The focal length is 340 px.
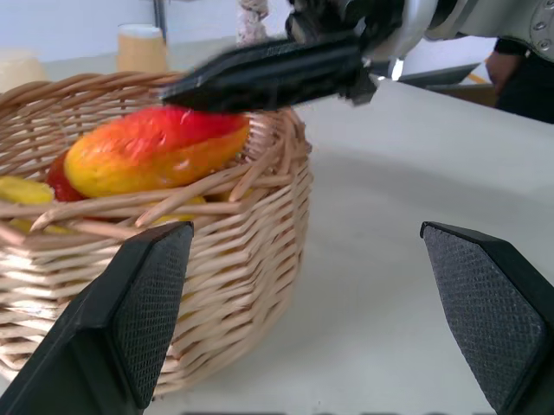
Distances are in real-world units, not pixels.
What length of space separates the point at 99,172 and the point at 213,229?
73mm

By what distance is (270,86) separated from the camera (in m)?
0.123

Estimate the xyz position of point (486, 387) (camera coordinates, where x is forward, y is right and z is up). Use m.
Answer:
(0.072, 0.044, -0.038)

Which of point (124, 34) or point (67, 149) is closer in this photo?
point (67, 149)

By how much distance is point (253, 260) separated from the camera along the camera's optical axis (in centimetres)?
15.8

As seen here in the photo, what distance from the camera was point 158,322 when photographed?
2.98 inches

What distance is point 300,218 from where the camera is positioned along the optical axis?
190mm

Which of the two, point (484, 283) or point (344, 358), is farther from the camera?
point (344, 358)

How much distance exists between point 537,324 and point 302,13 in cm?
16.1

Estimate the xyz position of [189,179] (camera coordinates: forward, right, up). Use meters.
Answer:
(0.167, -0.043, 0.014)

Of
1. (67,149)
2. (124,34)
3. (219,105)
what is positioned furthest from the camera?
(124,34)

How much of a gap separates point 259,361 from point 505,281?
149 millimetres

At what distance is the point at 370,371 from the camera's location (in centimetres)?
18.7

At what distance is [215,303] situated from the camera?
0.505 feet

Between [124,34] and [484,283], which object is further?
[124,34]

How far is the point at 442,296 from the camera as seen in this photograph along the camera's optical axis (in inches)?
3.67

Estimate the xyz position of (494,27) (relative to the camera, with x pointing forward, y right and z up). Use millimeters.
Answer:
(165, 106, 89)

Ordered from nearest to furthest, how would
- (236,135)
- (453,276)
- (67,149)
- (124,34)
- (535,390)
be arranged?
1. (535,390)
2. (453,276)
3. (236,135)
4. (67,149)
5. (124,34)

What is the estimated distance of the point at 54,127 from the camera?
0.789ft

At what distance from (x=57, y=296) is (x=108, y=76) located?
18.3cm

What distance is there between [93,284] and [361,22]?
0.146 m

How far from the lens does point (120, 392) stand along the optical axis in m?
0.063
